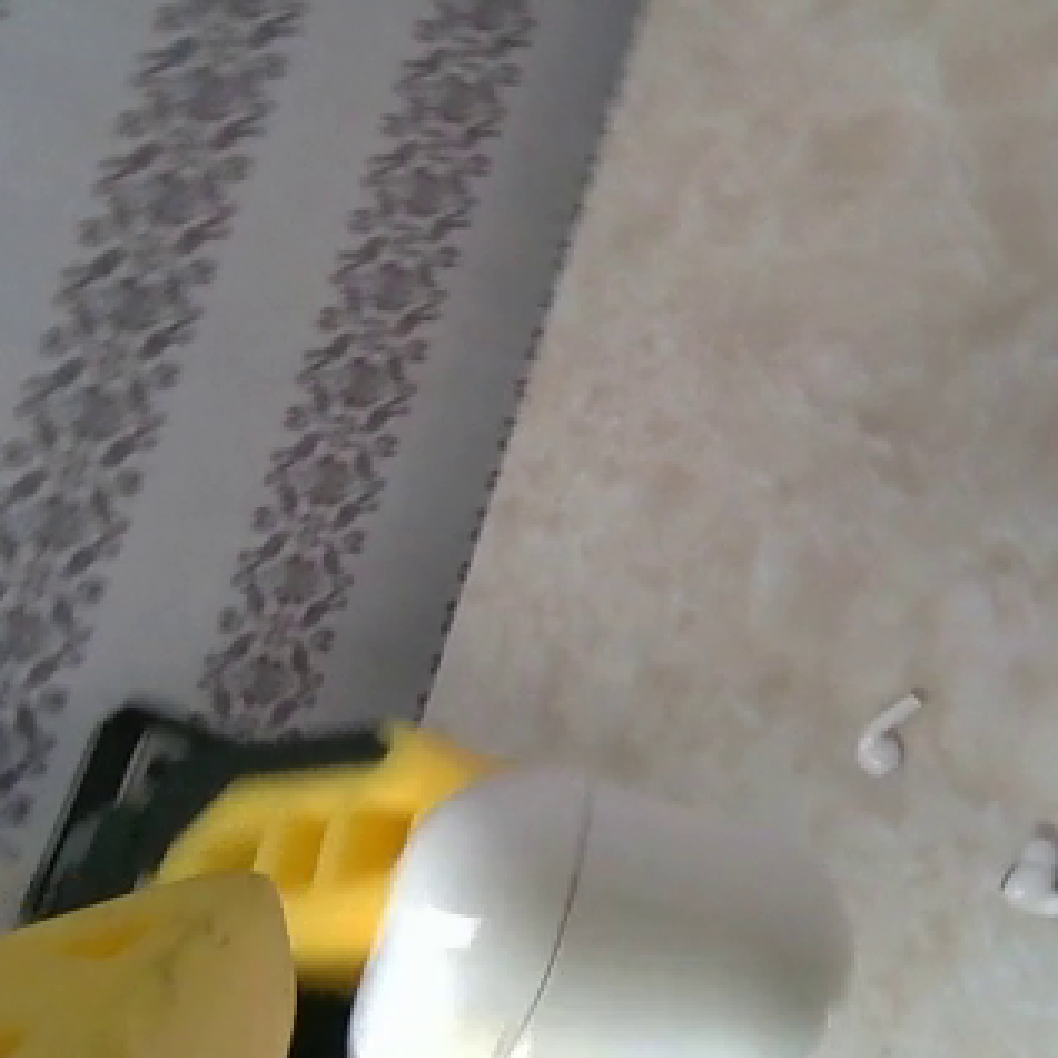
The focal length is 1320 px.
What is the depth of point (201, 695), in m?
0.730
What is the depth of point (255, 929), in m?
0.088
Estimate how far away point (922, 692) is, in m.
0.476
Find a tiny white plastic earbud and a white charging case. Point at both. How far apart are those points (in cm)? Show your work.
Tiny white plastic earbud: pixel (1032, 886), depth ≈ 41.8 cm
White charging case: pixel (609, 959), depth ≈ 11.9 cm
Offset across the image ≈ 14.4 cm
Depth offset = 41.8 − 11.9 = 29.9 cm
Total distance = √(offset across the image² + depth offset²) = √(14.4² + 29.9²) = 33.2 cm
